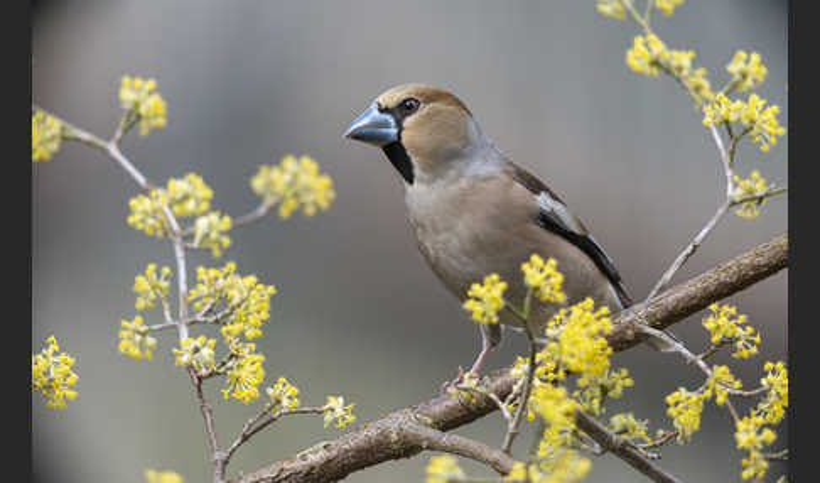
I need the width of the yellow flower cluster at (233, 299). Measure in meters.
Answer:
0.031
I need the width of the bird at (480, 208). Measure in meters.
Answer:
0.063
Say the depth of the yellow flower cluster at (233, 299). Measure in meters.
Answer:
0.496
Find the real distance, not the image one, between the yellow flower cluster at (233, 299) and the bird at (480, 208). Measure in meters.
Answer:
0.169
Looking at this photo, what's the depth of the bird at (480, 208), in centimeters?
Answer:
62.8
